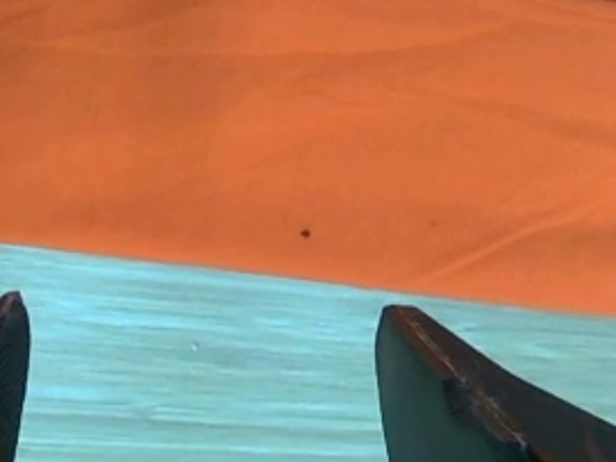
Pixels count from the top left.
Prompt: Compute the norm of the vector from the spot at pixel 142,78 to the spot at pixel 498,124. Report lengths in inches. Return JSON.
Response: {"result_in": 5}

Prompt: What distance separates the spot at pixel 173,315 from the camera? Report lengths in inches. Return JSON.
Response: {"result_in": 11}

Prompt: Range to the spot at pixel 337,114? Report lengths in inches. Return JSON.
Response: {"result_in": 11}

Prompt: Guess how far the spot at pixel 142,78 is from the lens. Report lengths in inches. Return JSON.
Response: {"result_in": 10}

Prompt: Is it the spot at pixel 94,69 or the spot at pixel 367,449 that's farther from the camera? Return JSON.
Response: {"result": "spot at pixel 367,449"}

